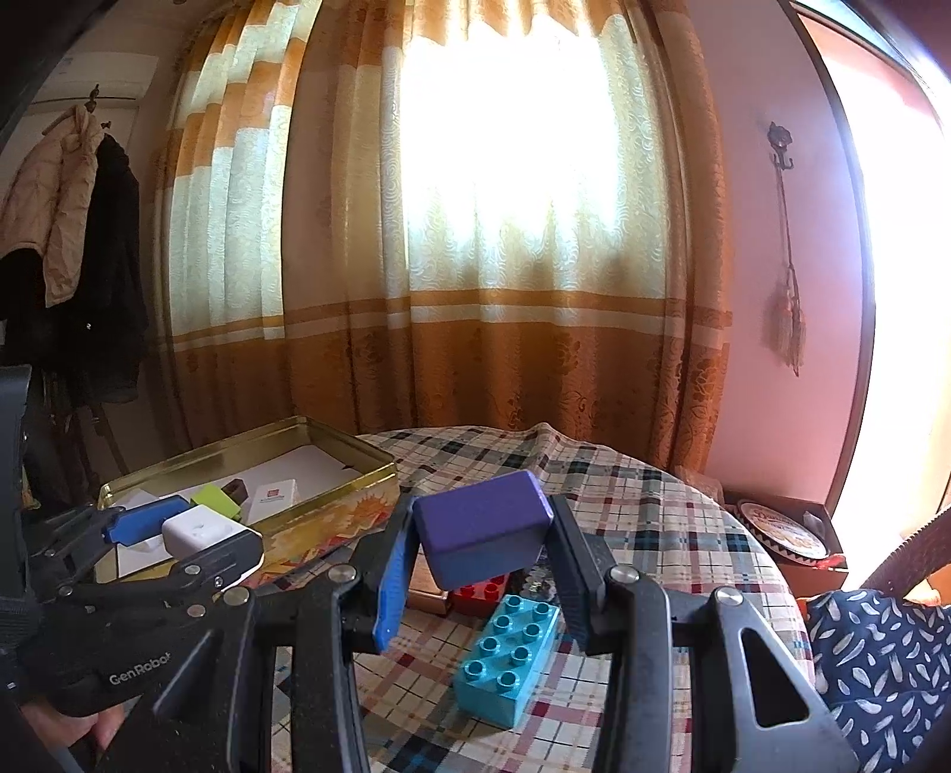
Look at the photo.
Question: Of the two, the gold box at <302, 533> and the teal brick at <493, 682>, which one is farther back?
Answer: Of the gold box at <302, 533> and the teal brick at <493, 682>, the one with the larger depth is the gold box.

